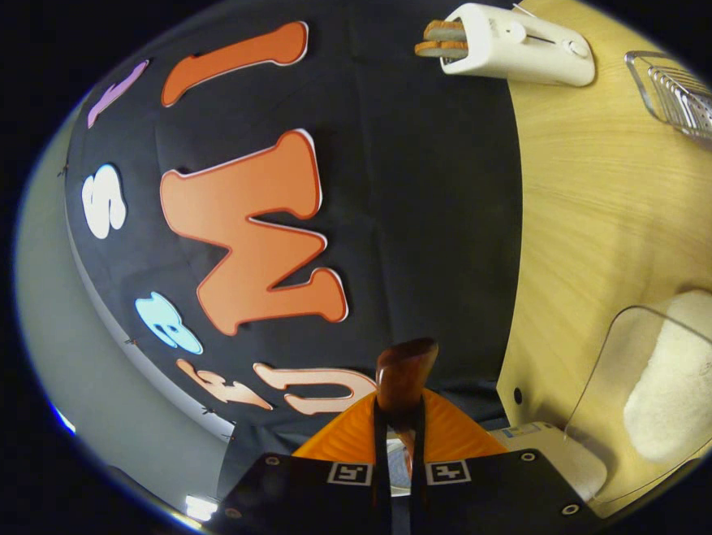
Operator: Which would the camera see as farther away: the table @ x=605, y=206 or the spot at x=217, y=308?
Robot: Looks like the spot at x=217, y=308.
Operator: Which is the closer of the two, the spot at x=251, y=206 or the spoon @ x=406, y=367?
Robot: The spoon @ x=406, y=367 is nearer.
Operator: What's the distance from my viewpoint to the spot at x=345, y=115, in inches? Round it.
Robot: 14 in from the camera.
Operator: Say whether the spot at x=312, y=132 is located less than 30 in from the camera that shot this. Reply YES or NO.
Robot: YES
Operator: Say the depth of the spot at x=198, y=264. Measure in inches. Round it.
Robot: The camera is 19 in from the spot at x=198, y=264.
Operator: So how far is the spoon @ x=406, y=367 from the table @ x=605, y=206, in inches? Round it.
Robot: They're about 14 in apart.
